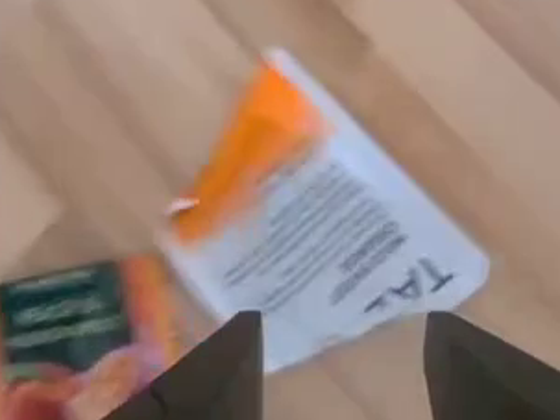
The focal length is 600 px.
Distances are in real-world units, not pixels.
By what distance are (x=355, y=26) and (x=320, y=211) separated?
0.05m

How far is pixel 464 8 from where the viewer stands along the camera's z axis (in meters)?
0.15

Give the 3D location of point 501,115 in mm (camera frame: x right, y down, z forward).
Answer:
(57, -24, 153)

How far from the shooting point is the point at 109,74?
0.18 metres

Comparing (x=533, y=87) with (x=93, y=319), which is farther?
(x=93, y=319)

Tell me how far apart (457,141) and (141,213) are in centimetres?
9.1

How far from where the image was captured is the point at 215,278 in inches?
6.48

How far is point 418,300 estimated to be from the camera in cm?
15.7

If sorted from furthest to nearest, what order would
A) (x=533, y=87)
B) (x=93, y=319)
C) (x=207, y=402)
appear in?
(x=93, y=319)
(x=533, y=87)
(x=207, y=402)

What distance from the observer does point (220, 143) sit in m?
0.16

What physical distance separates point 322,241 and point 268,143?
0.03 metres

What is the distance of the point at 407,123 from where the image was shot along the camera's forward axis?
0.520 feet

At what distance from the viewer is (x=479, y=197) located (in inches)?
6.09

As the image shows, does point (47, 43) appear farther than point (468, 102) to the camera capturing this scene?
Yes

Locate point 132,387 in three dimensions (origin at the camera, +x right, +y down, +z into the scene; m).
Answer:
(-0.043, 0.051, 0.172)

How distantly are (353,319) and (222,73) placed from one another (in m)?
0.08

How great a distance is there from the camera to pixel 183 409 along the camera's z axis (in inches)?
2.60

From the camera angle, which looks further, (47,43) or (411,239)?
(47,43)

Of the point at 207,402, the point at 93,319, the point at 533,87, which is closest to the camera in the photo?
the point at 207,402

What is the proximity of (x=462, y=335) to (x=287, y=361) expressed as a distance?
8.0 centimetres

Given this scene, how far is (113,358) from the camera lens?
17.3cm

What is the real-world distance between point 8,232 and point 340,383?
0.11m

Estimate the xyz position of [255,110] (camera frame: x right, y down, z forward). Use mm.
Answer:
(-6, -26, 156)
